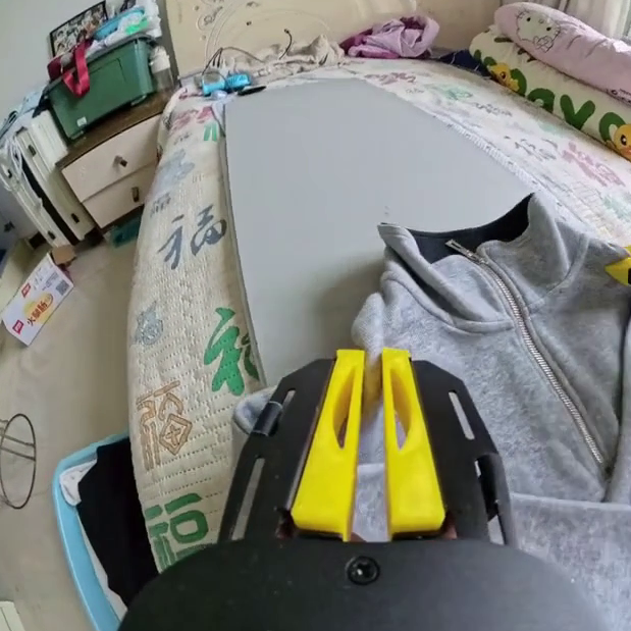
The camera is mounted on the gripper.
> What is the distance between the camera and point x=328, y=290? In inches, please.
11.2 in.
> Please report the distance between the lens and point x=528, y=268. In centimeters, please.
25.3 cm.
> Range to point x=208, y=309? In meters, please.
0.318 m.
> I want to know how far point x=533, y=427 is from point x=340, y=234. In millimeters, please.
282 mm.
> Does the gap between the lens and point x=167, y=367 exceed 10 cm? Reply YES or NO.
YES.
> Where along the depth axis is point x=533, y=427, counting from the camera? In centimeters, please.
17.9 cm.
